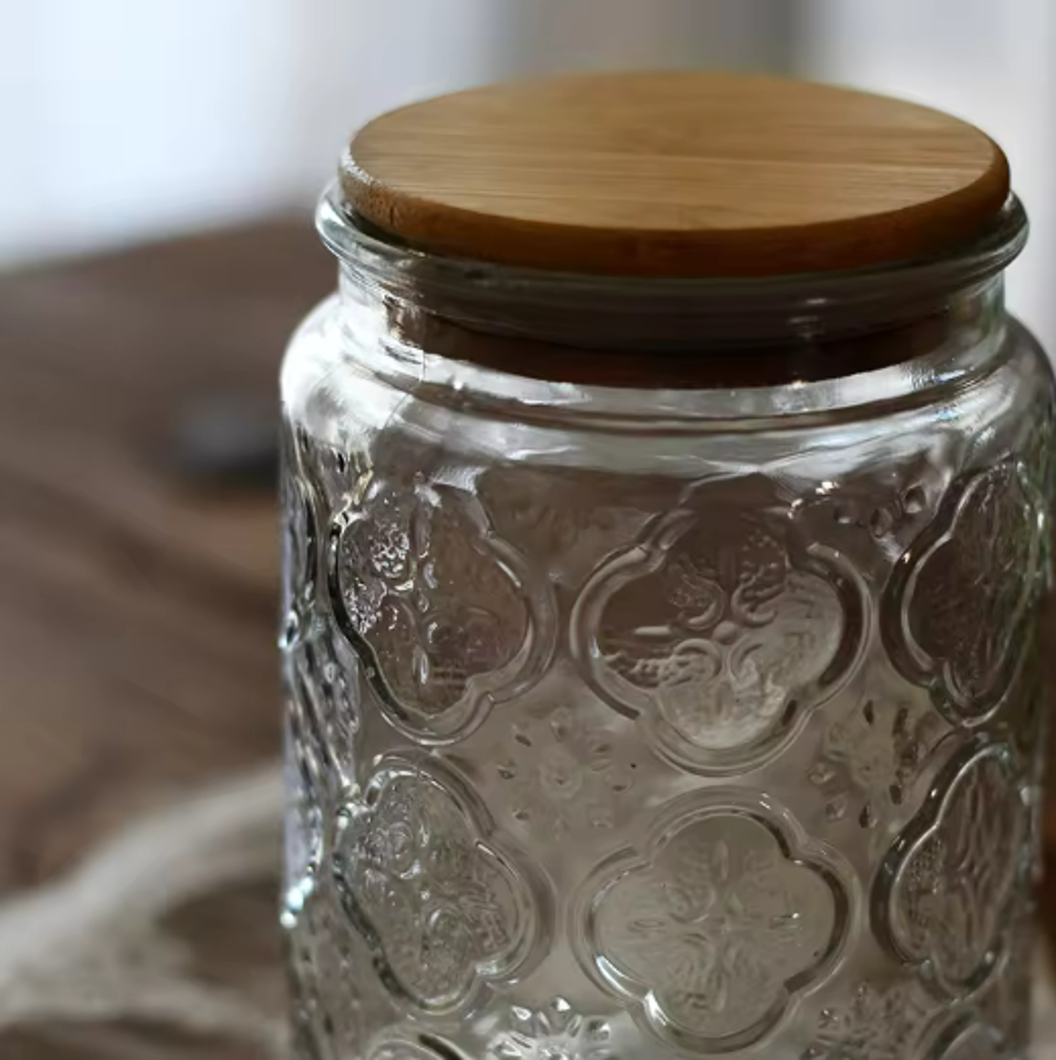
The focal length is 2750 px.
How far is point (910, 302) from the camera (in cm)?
39.0
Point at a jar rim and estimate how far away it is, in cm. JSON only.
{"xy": [658, 291], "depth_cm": 37.7}
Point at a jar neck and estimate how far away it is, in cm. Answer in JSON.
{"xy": [668, 322], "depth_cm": 38.0}
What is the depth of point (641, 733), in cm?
42.3
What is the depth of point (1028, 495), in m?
0.435
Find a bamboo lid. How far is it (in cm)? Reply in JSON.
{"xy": [678, 178], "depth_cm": 39.9}
